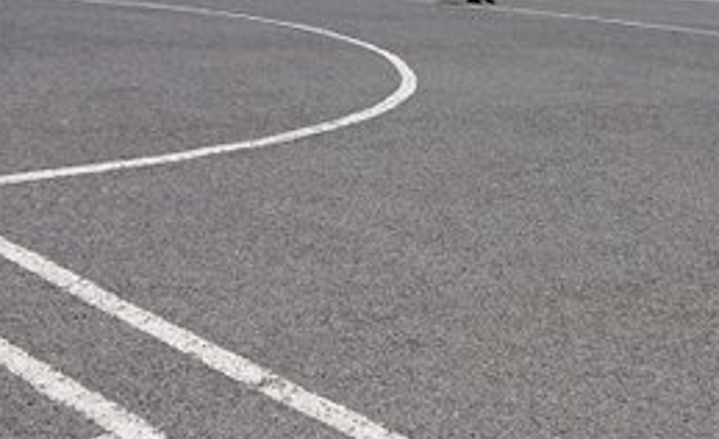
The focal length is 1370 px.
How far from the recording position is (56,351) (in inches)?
181

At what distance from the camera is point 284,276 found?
5.53 metres

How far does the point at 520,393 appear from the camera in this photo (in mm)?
4476

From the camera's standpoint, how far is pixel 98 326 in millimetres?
4838

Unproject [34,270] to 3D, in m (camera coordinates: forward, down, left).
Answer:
(5.40, 0.19, 1.25)

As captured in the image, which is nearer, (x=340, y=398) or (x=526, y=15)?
(x=340, y=398)

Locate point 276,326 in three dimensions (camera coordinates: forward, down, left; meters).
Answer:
(4.95, 0.38, 0.29)

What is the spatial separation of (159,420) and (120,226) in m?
2.16

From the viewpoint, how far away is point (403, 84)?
1098 centimetres

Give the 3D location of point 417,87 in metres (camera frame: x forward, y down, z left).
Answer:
(10.90, -1.06, -0.47)

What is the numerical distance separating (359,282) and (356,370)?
0.99 metres

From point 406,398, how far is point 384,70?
24.9 feet

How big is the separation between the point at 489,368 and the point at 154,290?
1.37m

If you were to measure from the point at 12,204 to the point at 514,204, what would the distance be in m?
2.49

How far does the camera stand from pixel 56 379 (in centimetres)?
436

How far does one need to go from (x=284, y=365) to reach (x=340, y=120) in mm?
4631

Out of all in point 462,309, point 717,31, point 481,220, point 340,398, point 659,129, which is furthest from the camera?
point 717,31

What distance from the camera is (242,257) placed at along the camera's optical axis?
18.9 ft

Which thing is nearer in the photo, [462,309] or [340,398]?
[340,398]

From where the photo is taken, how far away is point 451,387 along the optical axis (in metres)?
4.49

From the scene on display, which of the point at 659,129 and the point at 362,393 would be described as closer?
the point at 362,393

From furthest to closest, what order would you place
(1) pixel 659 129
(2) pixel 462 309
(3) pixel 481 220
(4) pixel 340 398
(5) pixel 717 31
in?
(5) pixel 717 31, (1) pixel 659 129, (3) pixel 481 220, (2) pixel 462 309, (4) pixel 340 398

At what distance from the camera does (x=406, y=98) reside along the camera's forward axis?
10258mm
